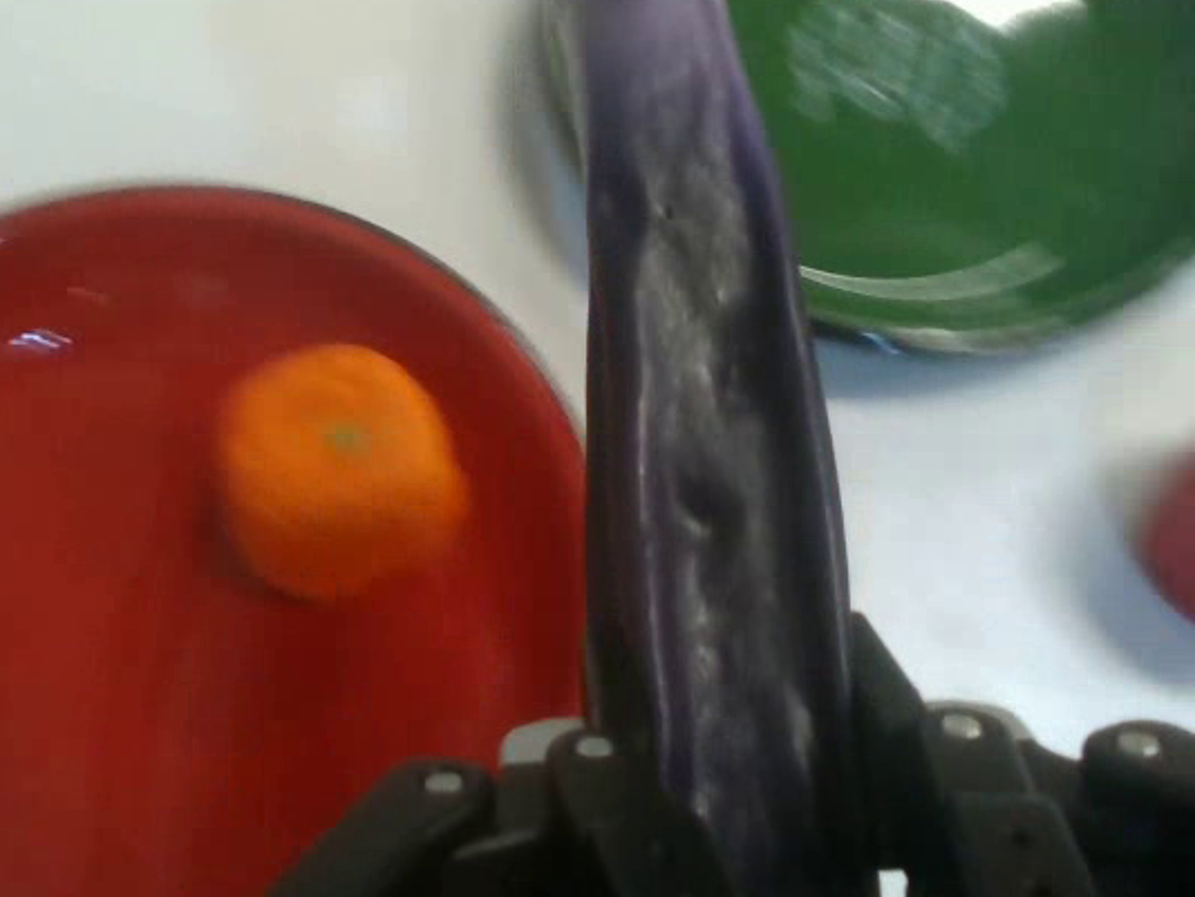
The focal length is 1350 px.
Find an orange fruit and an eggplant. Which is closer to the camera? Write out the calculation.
Orange fruit: pixel (341, 464), depth ≈ 33.2 cm
Eggplant: pixel (703, 446), depth ≈ 16.9 cm
Compare the depths: 16.9 < 33.2
Closer to the camera: eggplant
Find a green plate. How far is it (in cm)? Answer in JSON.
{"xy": [974, 182], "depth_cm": 41.9}
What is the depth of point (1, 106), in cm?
41.7
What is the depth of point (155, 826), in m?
0.344
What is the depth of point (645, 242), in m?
0.177
